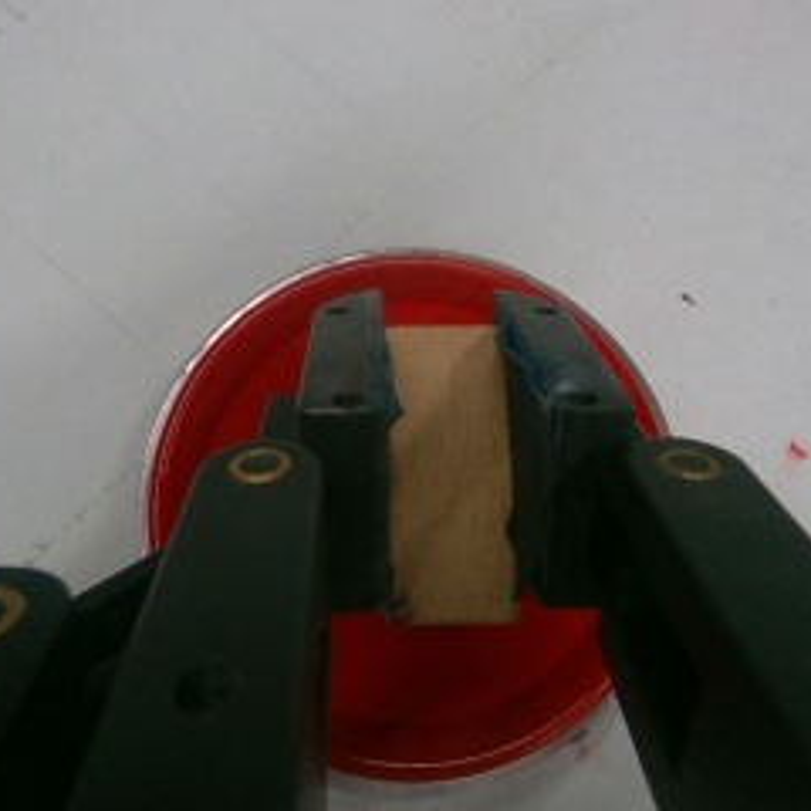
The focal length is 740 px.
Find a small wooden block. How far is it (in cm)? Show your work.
Pixel: (451, 488)
Edges: (440, 329), (457, 623)
Size in the image = √((457 − 440)² + (623 − 329)²) = 294 px
True size ≈ 3.8 cm
Distance = focal length × true size / size in the image = 740 × 3.8 / 294 = 9.6 cm
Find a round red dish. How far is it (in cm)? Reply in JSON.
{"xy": [454, 701], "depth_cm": 10.1}
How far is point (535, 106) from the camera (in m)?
0.139
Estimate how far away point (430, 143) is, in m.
0.137
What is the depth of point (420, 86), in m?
0.140
